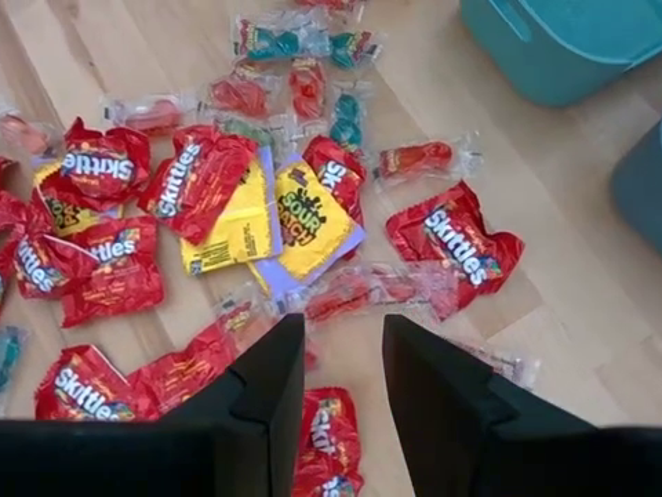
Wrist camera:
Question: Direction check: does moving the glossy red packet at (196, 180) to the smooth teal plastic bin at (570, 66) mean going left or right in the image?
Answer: Right

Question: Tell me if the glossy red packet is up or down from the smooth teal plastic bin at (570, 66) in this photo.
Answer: Down

